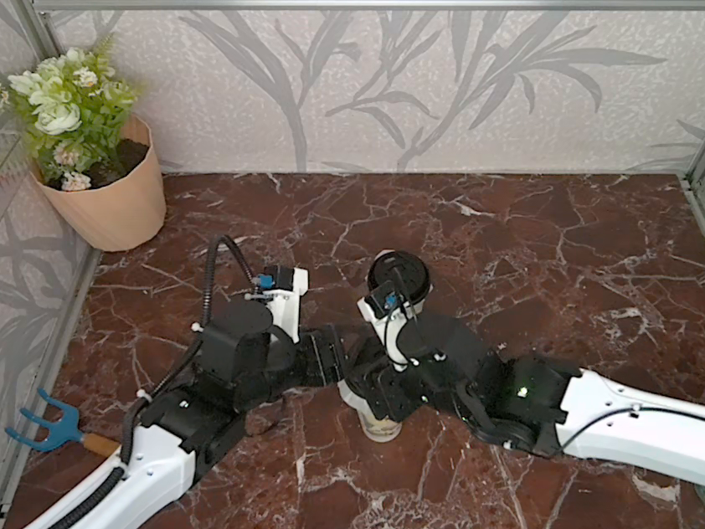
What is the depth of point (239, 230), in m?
1.140
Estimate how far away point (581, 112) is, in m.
1.172
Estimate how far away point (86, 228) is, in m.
1.035
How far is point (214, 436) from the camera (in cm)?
58.5
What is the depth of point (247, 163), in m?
1.260
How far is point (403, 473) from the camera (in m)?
0.866
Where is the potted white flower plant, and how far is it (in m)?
(96, 159), 1.042 m
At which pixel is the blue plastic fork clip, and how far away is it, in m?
(64, 431), 0.902 m
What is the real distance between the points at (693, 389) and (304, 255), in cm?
66.8
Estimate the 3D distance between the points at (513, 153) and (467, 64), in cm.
23.7
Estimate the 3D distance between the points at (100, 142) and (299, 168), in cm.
39.6
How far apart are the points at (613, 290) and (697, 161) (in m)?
0.379
